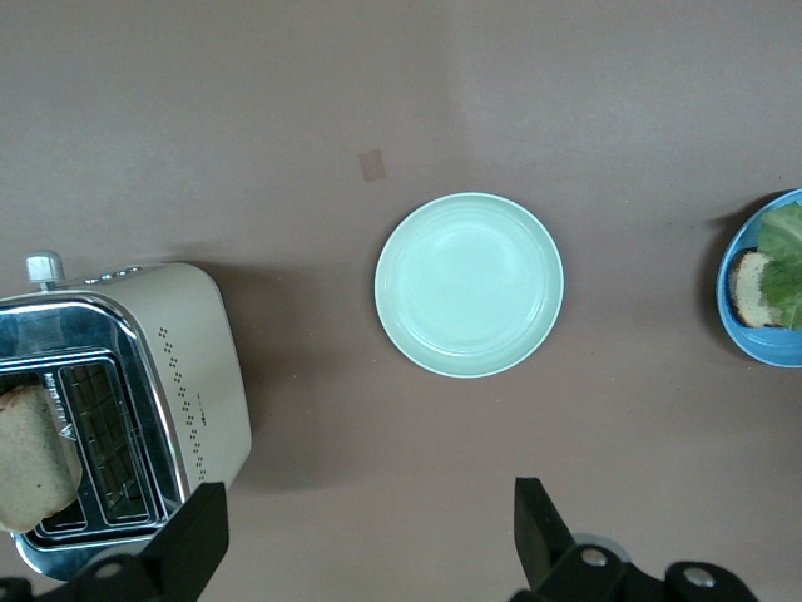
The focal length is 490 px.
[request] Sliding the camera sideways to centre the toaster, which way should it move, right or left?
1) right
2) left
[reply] 2
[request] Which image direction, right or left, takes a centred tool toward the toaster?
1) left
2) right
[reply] 1
